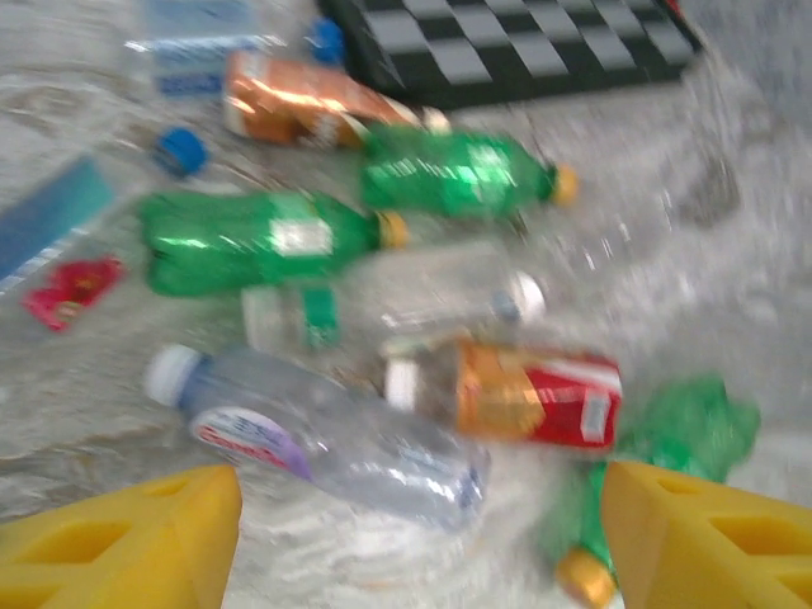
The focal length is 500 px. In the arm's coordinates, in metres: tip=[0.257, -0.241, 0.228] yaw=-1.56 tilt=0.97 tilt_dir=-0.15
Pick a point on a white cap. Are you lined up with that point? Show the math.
White cap: pixel (170, 368)
Spot straight below the gripper: (335, 549)
Error right in the image ≈ -0.093 m
Error up in the image ≈ 0.080 m
Image right, in the arm's axes = (cos(yaw), sin(yaw)) = (cos(-1.56), sin(-1.56)) = (0.011, -1.000)
Image up, in the arm's axes = (-sin(yaw), cos(yaw)) = (1.000, 0.011)
Move = error right × image right + error up × image up = -0.093 × (0.011, -1.000) + 0.080 × (1.000, 0.011) = (0.079, 0.094) m
New position = tip + move = (0.257, -0.241) + (0.079, 0.094) = (0.336, -0.147) m
Length of the move = √(0.079² + 0.094²) = 0.123 m
Lined up (within 0.02 m)? 0.123 ≥ 0.02, so no
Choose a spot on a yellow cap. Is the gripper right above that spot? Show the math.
Yellow cap: pixel (565, 190)
Spot straight below the gripper: (335, 549)
Error right in the image ≈ 0.148 m
Error up in the image ≈ 0.240 m
Image right, in the arm's axes = (cos(yaw), sin(yaw)) = (cos(-1.56), sin(-1.56)) = (0.011, -1.000)
Image up, in the arm's axes = (-sin(yaw), cos(yaw)) = (1.000, 0.011)
Move = error right × image right + error up × image up = 0.148 × (0.011, -1.000) + 0.240 × (1.000, 0.011) = (0.242, -0.145) m
New position = tip + move = (0.257, -0.241) + (0.242, -0.145) = (0.499, -0.386) m
Length of the move = √(0.242² + (-0.145)²) = 0.282 m
Lined up (within 0.02 m)? 0.282 ≥ 0.02, so no
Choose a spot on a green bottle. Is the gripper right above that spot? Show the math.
Green bottle: pixel (212, 244)
Spot straight below the gripper: (335, 549)
Error right in the image ≈ -0.083 m
Error up in the image ≈ 0.147 m
Image right, in the arm's axes = (cos(yaw), sin(yaw)) = (cos(-1.56), sin(-1.56)) = (0.011, -1.000)
Image up, in the arm's axes = (-sin(yaw), cos(yaw)) = (1.000, 0.011)
Move = error right × image right + error up × image up = -0.083 × (0.011, -1.000) + 0.147 × (1.000, 0.011) = (0.146, 0.085) m
New position = tip + move = (0.257, -0.241) + (0.146, 0.085) = (0.403, -0.156) m
Length of the move = √(0.146² + 0.085²) = 0.169 m
Lined up (within 0.02 m)? 0.169 ≥ 0.02, so no
